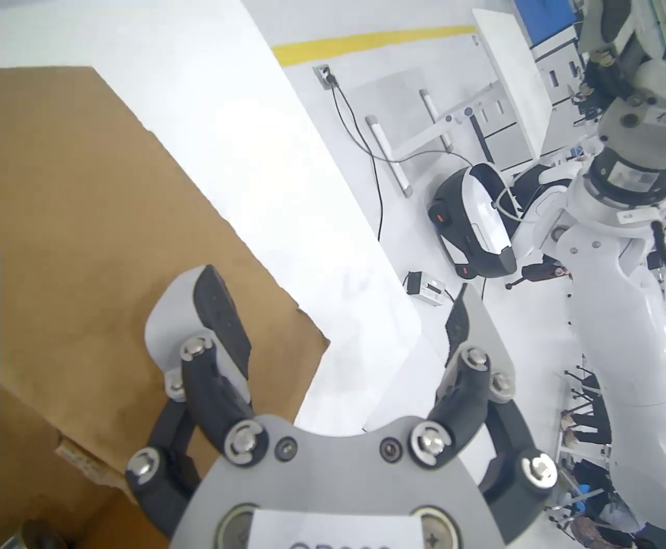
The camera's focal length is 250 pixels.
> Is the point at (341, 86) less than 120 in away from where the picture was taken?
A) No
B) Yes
B
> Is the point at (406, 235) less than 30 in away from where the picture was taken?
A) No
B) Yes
A
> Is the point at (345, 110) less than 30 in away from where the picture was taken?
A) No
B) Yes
A
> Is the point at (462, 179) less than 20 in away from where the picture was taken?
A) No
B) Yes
A
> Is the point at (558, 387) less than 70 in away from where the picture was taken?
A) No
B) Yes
A
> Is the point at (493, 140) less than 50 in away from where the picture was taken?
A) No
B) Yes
A
